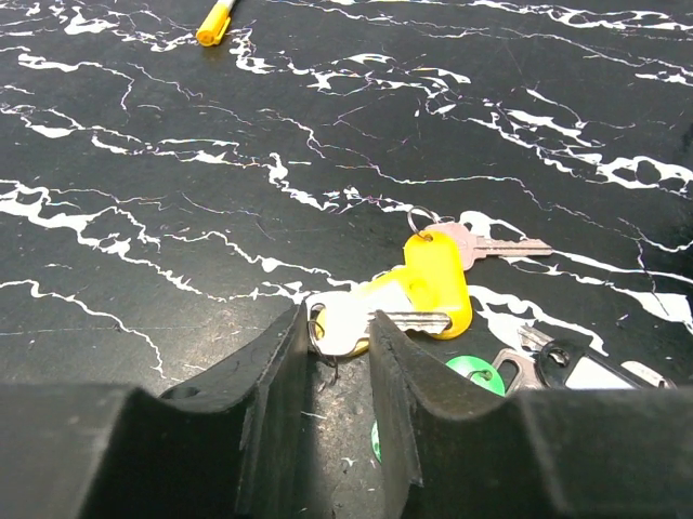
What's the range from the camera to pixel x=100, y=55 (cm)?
approx. 28.8 cm
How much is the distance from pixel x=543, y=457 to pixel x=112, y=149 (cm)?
approx. 25.1 cm
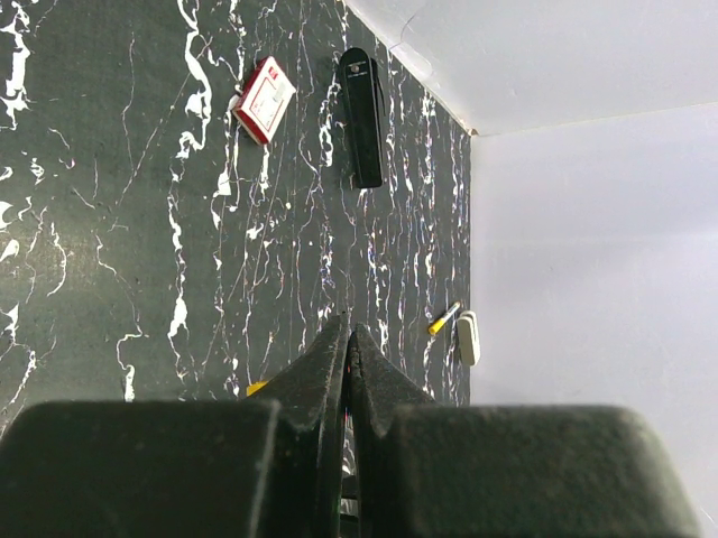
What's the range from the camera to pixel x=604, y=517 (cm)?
approx. 2.8 cm
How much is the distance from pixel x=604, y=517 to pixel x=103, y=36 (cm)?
approx. 33.3 cm
